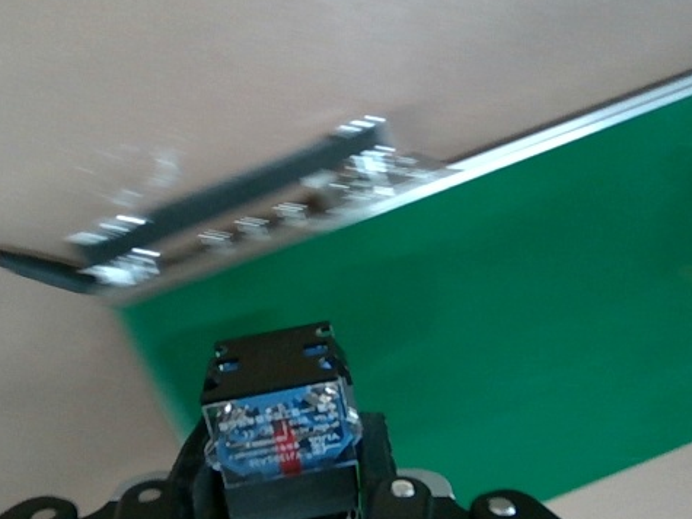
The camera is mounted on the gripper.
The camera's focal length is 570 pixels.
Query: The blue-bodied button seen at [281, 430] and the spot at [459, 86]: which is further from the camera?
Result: The spot at [459, 86].
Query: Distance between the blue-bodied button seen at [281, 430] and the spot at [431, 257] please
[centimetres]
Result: 10.2 cm.
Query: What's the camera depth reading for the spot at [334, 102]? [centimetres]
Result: 25.5 cm.
